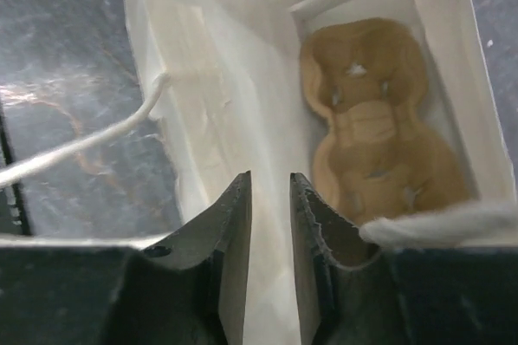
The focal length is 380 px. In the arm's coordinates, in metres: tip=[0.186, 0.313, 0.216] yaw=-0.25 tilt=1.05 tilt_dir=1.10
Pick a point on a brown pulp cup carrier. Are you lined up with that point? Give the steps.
Brown pulp cup carrier: pixel (387, 173)
Where the gripper would land, going straight down: (190, 182)
Offset right in the image ≈ 0.156 m
Offset up in the image ≈ 0.009 m
Image right, in the arm's axes = (cos(yaw), sin(yaw)) = (cos(-0.25), sin(-0.25)) = (0.969, -0.247)
Image up, in the arm's axes = (-sin(yaw), cos(yaw)) = (0.247, 0.969)
Move = offset right × image right + offset up × image up = 0.156 × (0.969, -0.247) + 0.009 × (0.247, 0.969) = (0.153, -0.030) m
Target = tip + move = (0.186, 0.313) + (0.153, -0.030) = (0.339, 0.283) m
Length of the move = √(0.153² + (-0.030)²) = 0.156 m
Lined up (within 0.02 m)? 0.156 ≥ 0.02, so no
